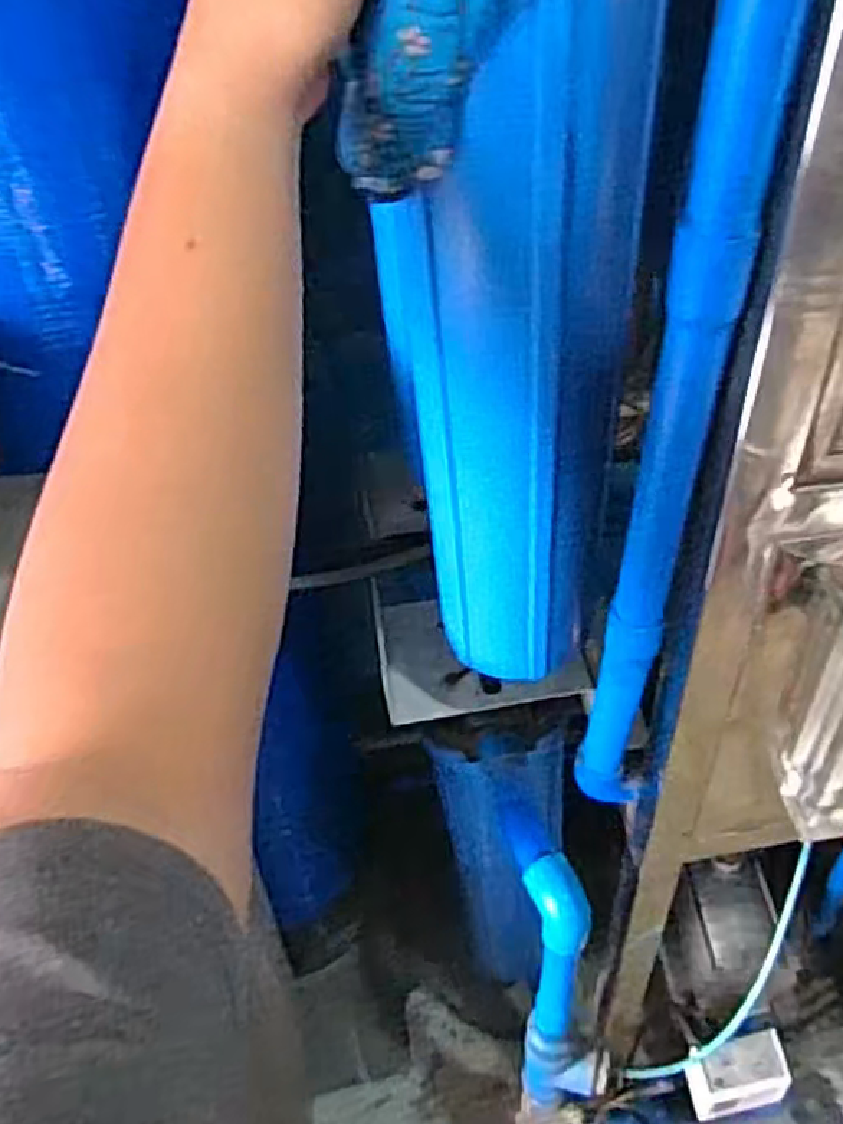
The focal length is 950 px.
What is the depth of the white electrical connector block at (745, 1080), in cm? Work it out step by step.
Endpoints: (687, 1090), (787, 1061)
True size ~ 9.6 cm
Size in the image = sqrt((787 - 687)**2 + (1090 - 1061)**2) = 104 px
Depth = focal length * true size / size in the image = 950 * 9.6 / 104 = 87.7 cm
